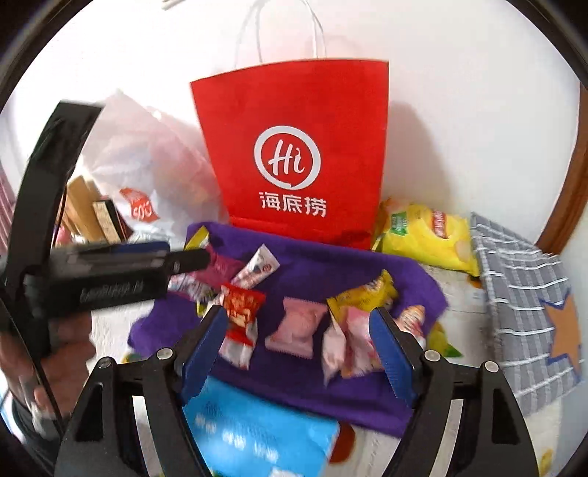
1. What's the distance from my viewpoint to the surface at (218, 206)?
37.1 centimeters
2. Estimate the real-world distance between the surface at (260, 406) and the surface at (279, 265).
20.7 centimeters
3. Give me the range from the camera to the surface at (346, 243).
31.2 centimeters
4. Need the farther of the surface at (202, 432) and the surface at (279, 265) from the camera.
the surface at (279, 265)
5. What is the Euclidean distance between the surface at (346, 243) and the surface at (153, 238)?
38.4 centimeters
6. what is distance of the surface at (260, 406) to the camera
15.4 centimeters
7. What's the camera's distance to the surface at (153, 238)?
40.6 centimeters
8. i need the depth for the surface at (376, 417)
15.4 centimeters
